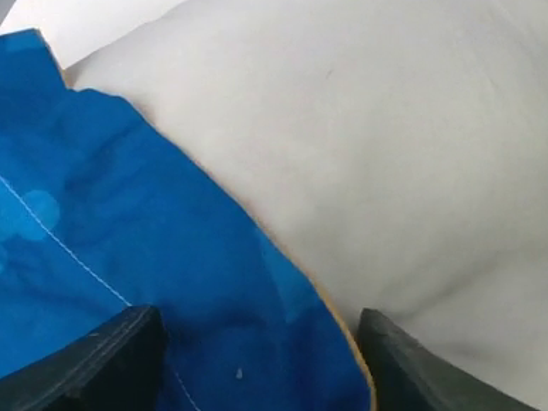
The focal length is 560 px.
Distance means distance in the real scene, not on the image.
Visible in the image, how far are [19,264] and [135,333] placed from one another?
0.067m

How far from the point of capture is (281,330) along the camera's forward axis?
142mm

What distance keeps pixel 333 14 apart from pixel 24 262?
123 millimetres

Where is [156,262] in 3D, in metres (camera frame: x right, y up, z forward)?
(-0.033, -0.016, 0.154)

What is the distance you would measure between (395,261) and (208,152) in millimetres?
63

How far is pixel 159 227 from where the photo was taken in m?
0.159

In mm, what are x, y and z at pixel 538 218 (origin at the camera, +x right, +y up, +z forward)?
(73, -4, 152)

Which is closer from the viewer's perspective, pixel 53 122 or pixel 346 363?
pixel 346 363

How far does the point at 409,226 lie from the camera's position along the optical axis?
0.150 metres

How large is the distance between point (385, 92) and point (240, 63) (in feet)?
0.153

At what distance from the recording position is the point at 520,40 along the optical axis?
172mm

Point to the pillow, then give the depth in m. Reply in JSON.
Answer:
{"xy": [411, 109], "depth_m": 0.163}

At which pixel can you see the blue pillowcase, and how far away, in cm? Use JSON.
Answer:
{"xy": [2, 224], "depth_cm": 16.8}

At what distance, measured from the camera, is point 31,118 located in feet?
0.604

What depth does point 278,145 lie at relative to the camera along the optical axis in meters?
0.162

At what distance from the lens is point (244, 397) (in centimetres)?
13.7

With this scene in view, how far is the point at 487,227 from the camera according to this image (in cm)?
15.1
